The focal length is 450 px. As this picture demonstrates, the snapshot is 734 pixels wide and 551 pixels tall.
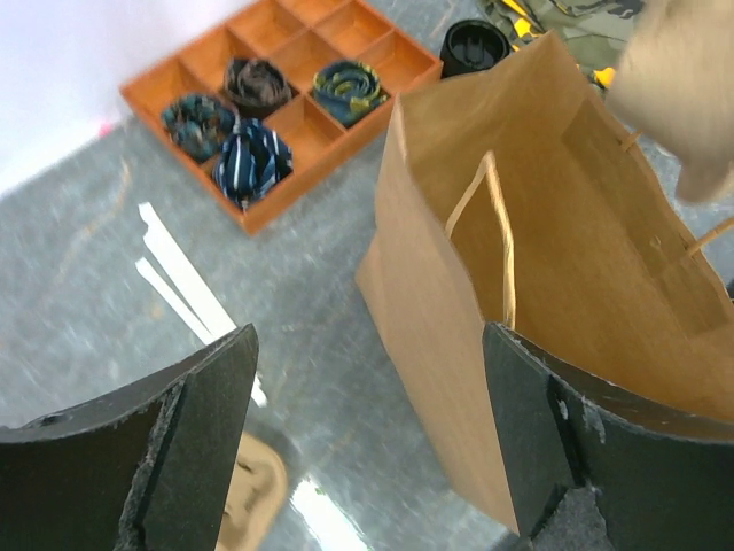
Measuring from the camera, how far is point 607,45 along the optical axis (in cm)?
64.2

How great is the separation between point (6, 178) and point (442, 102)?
1.964 feet

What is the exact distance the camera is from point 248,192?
1.752 feet

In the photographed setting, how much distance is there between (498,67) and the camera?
0.274 metres

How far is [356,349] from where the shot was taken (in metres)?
0.520

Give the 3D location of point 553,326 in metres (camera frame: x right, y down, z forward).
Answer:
(0.156, 0.043, 0.388)

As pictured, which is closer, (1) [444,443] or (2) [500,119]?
(2) [500,119]

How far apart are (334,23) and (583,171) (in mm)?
504

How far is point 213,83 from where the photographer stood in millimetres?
637

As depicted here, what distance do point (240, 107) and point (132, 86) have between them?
0.164 m

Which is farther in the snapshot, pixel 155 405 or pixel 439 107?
pixel 439 107

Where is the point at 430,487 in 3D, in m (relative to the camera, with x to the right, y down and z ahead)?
(0.060, 0.222, 0.473)

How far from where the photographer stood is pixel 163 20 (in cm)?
57.4

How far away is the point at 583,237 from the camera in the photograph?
322 millimetres

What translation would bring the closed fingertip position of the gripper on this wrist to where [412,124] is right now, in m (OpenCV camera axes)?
(0.026, -0.116, 0.137)

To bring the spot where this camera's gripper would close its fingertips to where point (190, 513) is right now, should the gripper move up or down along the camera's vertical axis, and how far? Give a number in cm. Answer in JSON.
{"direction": "down", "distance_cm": 3.2}

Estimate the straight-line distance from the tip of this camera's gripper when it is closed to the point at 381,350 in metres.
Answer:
0.378

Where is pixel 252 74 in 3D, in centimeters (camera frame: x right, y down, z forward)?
(-15.4, -25.9, 57.0)

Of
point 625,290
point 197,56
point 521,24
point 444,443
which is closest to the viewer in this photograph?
point 625,290

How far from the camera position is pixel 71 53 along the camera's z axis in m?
0.528

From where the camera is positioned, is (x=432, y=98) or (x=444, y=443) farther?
(x=444, y=443)

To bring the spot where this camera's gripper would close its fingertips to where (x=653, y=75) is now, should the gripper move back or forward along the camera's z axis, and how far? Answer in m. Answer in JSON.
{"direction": "forward", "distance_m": 0.031}

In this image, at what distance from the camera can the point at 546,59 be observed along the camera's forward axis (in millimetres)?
291

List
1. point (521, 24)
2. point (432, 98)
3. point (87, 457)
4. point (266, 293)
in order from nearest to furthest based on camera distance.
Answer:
point (87, 457), point (432, 98), point (266, 293), point (521, 24)

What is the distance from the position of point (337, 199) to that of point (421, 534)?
1.308ft

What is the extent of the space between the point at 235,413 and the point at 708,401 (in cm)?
26.5

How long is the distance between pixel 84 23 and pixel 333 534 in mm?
632
